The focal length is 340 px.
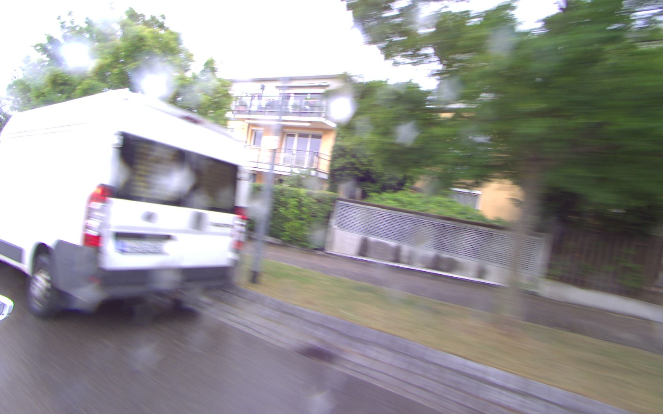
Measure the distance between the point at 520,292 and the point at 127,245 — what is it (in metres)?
4.52

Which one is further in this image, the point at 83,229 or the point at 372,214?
the point at 372,214

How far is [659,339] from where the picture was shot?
18.9ft

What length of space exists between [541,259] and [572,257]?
2.30 feet

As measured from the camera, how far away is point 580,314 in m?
6.91

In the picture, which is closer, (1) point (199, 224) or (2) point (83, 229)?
(2) point (83, 229)

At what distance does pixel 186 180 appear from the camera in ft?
13.5

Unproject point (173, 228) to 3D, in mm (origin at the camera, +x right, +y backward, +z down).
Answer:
(-1880, -4010, 135)

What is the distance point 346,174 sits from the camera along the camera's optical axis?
40.5 feet

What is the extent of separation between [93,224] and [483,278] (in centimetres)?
859

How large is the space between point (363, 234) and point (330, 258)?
1273 millimetres

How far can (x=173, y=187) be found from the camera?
13.2ft

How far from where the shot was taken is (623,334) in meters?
5.84

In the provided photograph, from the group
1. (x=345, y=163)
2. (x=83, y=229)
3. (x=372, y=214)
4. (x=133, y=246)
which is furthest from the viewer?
(x=345, y=163)

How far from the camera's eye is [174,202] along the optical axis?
4.02 meters

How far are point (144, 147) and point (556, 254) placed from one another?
29.8ft

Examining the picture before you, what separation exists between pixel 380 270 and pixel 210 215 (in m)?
6.19

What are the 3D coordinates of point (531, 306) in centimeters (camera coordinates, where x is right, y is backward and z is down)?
(423, -726, 185)

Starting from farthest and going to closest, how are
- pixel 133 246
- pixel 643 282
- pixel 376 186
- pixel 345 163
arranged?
pixel 376 186
pixel 345 163
pixel 643 282
pixel 133 246

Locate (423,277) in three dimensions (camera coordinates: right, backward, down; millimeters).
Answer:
(2460, -9244, 1601)

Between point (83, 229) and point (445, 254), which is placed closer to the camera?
point (83, 229)

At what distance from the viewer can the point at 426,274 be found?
31.6 feet

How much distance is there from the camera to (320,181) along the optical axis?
65.7 ft
